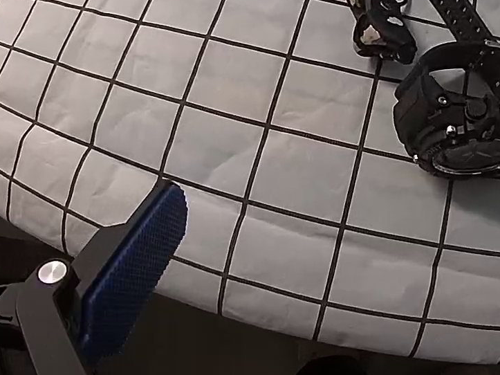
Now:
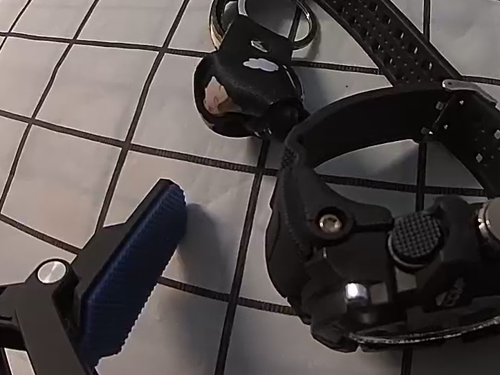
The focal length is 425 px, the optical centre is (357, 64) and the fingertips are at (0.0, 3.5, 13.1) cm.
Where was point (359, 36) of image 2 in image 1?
[435, 3]
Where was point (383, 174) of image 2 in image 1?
[445, 85]
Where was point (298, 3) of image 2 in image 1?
out of view
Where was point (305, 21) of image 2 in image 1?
out of view
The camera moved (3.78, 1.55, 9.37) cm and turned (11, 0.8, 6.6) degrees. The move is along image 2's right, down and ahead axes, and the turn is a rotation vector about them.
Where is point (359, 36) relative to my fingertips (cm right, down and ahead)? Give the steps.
In image 1: (435, 3)
Lens distortion: small
Corrected for the turn = (435, 3) rotated by (-11, -0.8, -6.6) degrees = (425, 77)
Parallax in x = 425 − 359 = 66 px
Pixels from centre = 425 − 357 = 68 px
Depth = (focal length × move right − pixels from centre × move ahead) ÷ parallax = (425 × 3.78 − 68 × 9.37) ÷ 66 = (1606.5 − 637.16) ÷ 66 = 969.34 ÷ 66 = 14.7 cm
Right of the camera = (x − centre x) × depth ÷ focal length = (359 − 357) × 14.7 ÷ 425 = 0.1 cm
Down from the camera = (y − centre y) × depth ÷ focal length = (36 − 64) × 14.7 ÷ 425 = -1.0 cm
Offset = (right, down, depth) − fingertips = (0.1, -1.0, 14.7) − (0.0, 3.5, 13.1) = (0.1, -4.5, 1.6) cm
Between the fingers? no
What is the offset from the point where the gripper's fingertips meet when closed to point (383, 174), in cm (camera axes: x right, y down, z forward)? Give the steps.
In image 1: (445, 85)
Lens distortion: small
Corrected for the turn = (445, 85) rotated by (-11, -0.8, -6.6) degrees = (448, 158)
Parallax in x = 448 − 383 = 65 px
Pixels from centre = 448 − 357 = 91 px
Depth = (focal length × move right − pixels from centre × move ahead) ÷ parallax = (425 × 3.78 − 91 × 9.37) ÷ 65 = (1606.5 − 852.67) ÷ 65 = 753.83 ÷ 65 = 11.6 cm
Right of the camera = (x − centre x) × depth ÷ focal length = (383 − 357) × 11.6 ÷ 425 = 0.7 cm
Down from the camera = (y − centre y) × depth ÷ focal length = (174 − 64) × 11.6 ÷ 425 = 3.0 cm
Offset = (right, down, depth) − fingertips = (0.7, 3.0, 11.6) − (0.0, 3.5, 13.1) = (0.7, -0.5, -1.5) cm
Between the fingers? yes
